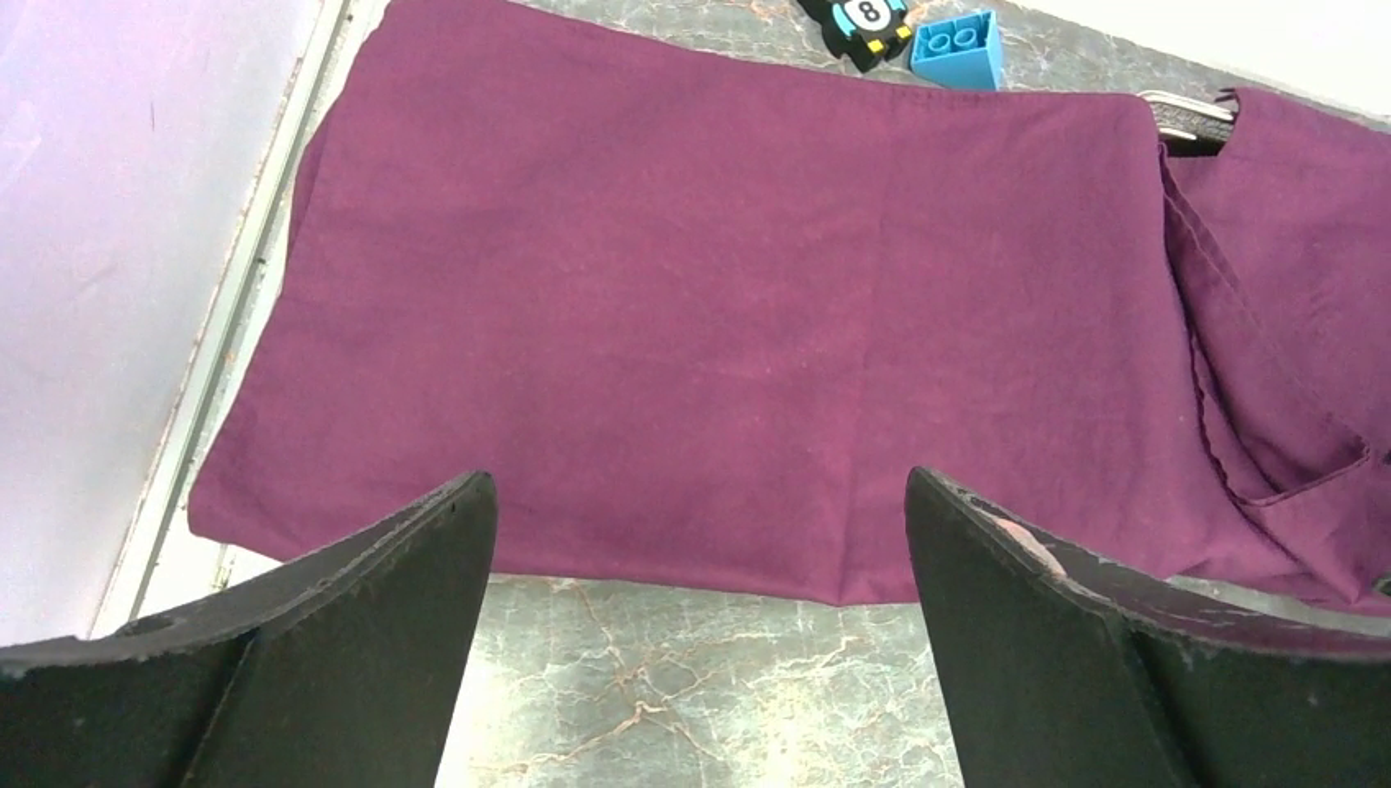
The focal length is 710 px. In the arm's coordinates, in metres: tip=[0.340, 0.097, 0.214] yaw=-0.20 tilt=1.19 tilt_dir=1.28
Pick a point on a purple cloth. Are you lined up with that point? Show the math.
Purple cloth: pixel (697, 286)
Going straight down, the gripper lands at: (615, 556)
Gap right in the picture ~ 0.040 m
Gap up in the picture ~ 0.142 m
Picture right, in the arm's axes = (cos(yaw), sin(yaw)) = (cos(-0.20), sin(-0.20)) = (0.980, -0.199)
Picture up, in the arm's axes = (-sin(yaw), cos(yaw)) = (0.199, 0.980)
Move = gap right * picture right + gap up * picture up = 0.040 * (0.980, -0.199) + 0.142 * (0.199, 0.980) = (0.067, 0.131) m
Target = tip + move = (0.340, 0.097) + (0.067, 0.131) = (0.407, 0.228) m
Length of the move = sqrt(0.067**2 + 0.131**2) = 0.147 m
Lined up (within 0.02 m)? 0.147 >= 0.02, so no
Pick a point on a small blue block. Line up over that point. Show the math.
Small blue block: pixel (958, 53)
Going straight down, the gripper lands at: (615, 556)
Gap right in the picture ~ 0.201 m
Gap up in the picture ~ 0.305 m
Picture right, in the arm's axes = (cos(yaw), sin(yaw)) = (cos(-0.20), sin(-0.20)) = (0.980, -0.199)
Picture up, in the arm's axes = (-sin(yaw), cos(yaw)) = (0.199, 0.980)
Move = gap right * picture right + gap up * picture up = 0.201 * (0.980, -0.199) + 0.305 * (0.199, 0.980) = (0.258, 0.259) m
Target = tip + move = (0.340, 0.097) + (0.258, 0.259) = (0.598, 0.356) m
Length of the move = sqrt(0.258**2 + 0.259**2) = 0.366 m
Lined up before moving (within 0.02 m)? 0.366 >= 0.02, so no
